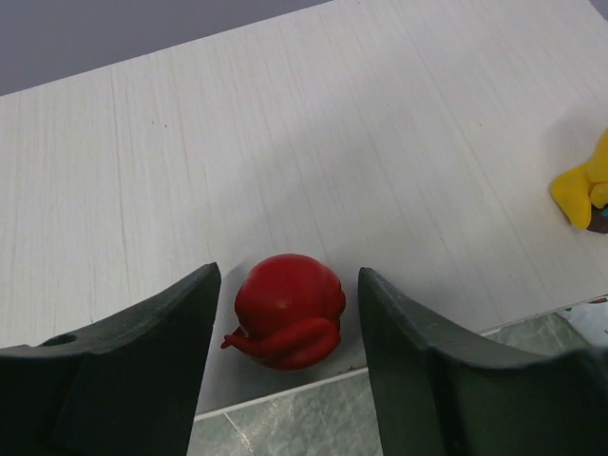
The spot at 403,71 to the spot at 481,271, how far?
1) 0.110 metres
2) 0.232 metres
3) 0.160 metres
1

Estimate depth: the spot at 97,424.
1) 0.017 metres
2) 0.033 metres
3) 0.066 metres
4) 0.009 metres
3

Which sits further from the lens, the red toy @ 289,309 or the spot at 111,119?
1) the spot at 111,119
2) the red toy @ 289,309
1

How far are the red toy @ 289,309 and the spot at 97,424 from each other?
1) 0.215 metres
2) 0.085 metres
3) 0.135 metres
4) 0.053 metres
4

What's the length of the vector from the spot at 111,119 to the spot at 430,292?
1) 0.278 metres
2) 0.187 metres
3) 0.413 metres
2

